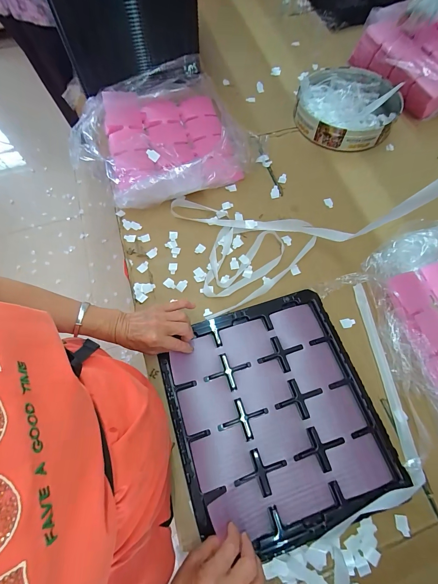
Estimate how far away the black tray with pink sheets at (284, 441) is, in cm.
47.0
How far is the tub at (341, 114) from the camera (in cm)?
74.6
